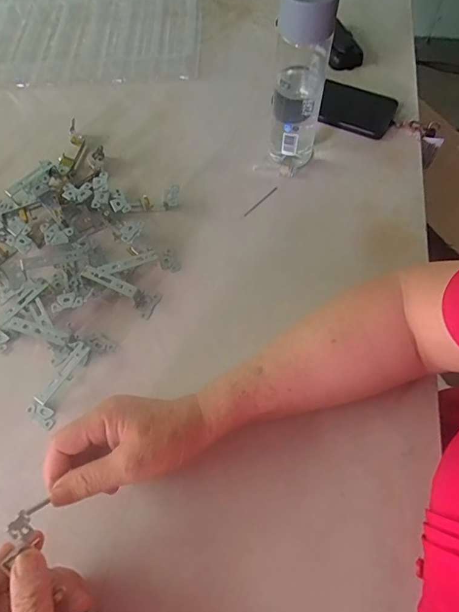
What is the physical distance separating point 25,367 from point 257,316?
25.4 cm

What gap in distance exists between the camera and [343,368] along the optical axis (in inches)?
14.17

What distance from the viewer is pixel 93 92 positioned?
24.46 inches

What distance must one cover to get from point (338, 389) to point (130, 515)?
217 mm

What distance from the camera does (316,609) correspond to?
0.33 meters

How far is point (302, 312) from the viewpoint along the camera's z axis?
0.45 m

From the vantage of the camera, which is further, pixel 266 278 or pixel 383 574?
pixel 266 278

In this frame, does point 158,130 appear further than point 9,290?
Yes

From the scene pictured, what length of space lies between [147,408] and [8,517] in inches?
6.93

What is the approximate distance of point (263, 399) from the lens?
1.169ft

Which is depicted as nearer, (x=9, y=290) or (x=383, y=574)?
(x=383, y=574)

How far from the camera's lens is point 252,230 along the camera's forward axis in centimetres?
50.3

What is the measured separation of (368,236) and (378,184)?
0.08m

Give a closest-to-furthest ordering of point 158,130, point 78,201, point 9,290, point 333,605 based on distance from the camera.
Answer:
point 333,605 < point 9,290 < point 78,201 < point 158,130

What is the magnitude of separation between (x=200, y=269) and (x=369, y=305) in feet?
0.66

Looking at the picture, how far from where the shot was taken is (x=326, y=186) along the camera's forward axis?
52.7 cm

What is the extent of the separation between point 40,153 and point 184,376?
388 millimetres

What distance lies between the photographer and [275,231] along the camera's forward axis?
1.650 feet

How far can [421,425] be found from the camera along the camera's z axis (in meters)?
0.39

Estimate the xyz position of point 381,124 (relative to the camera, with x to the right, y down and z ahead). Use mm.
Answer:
(227, -271, 606)

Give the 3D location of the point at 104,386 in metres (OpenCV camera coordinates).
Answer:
(-0.129, 0.083, 0.424)

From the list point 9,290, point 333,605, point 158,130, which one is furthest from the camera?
point 158,130

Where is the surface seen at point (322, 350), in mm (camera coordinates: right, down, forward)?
(82, 39, 360)
